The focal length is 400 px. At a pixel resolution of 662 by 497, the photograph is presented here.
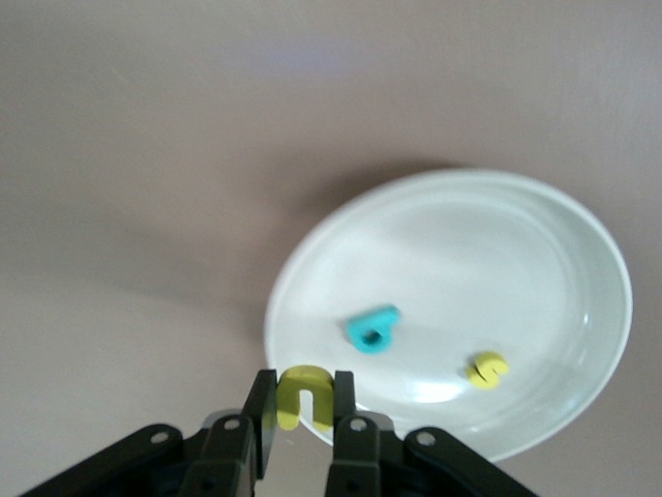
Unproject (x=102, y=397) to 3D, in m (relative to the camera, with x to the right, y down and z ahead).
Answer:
(-0.159, 0.102, 0.274)

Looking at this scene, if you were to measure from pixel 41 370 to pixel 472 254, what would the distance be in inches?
11.25

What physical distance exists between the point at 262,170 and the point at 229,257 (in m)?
0.055

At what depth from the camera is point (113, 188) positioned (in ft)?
0.698

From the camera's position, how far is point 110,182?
0.211 meters

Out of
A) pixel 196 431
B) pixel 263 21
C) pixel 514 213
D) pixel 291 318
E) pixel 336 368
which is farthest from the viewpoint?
pixel 196 431

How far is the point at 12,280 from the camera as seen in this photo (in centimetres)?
23.6

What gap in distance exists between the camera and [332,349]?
24.8 cm

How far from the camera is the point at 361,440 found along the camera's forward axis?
110 mm

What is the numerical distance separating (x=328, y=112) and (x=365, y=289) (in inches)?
3.89

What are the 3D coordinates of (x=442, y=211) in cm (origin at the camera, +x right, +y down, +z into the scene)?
(5.7, -2.0, 21.0)

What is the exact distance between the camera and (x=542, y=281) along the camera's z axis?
0.227 meters

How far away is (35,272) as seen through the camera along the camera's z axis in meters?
0.234

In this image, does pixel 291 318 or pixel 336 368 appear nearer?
pixel 291 318

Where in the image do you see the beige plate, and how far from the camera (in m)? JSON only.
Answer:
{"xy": [579, 269], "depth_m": 0.216}

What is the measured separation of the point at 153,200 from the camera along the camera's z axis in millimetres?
215

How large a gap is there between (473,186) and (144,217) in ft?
0.573

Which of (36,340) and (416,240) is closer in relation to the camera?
(416,240)
